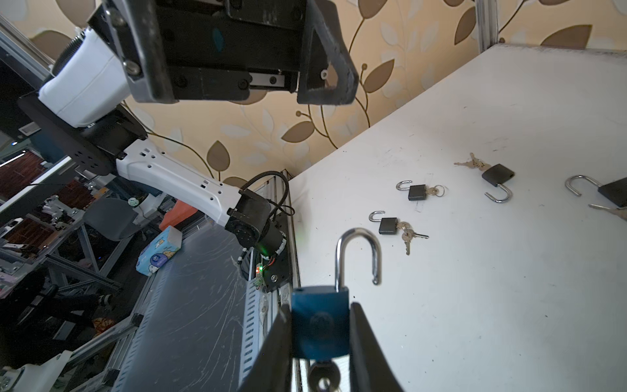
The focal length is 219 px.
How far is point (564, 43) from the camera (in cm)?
49.3
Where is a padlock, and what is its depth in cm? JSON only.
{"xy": [320, 323], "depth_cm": 8.9}
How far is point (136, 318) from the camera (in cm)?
60.9
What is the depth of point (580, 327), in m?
0.22
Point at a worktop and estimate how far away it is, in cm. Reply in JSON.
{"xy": [508, 288], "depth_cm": 26.8}
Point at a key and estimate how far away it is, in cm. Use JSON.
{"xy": [322, 377], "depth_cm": 8.8}
